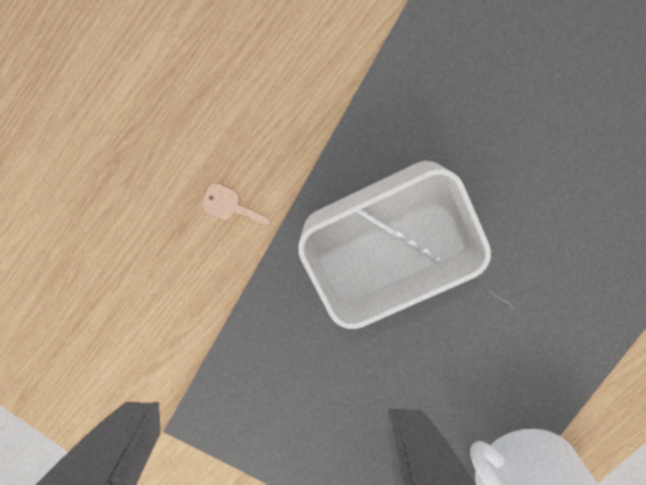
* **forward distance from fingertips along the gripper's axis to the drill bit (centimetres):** 24.5
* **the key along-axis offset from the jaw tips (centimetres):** 25.5
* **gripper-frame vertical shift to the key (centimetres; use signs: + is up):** 0.9
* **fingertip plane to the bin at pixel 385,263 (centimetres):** 24.9
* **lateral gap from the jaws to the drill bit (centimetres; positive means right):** 6.7
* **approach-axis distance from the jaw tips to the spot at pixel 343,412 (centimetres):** 25.1
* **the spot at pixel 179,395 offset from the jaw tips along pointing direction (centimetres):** 25.8
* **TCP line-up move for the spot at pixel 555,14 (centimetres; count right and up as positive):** 16.8, 13.8
